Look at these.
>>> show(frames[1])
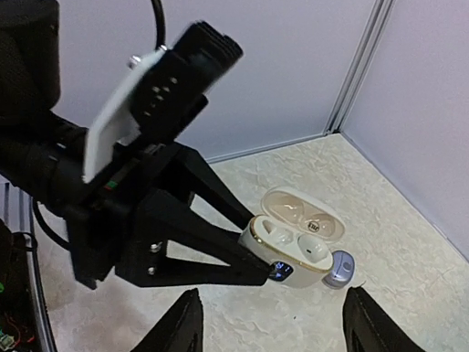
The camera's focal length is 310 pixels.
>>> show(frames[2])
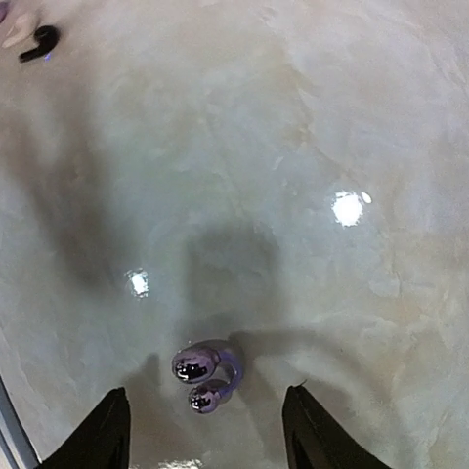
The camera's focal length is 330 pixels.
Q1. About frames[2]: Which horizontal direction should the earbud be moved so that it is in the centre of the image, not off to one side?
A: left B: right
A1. B

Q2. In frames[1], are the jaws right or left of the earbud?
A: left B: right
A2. A

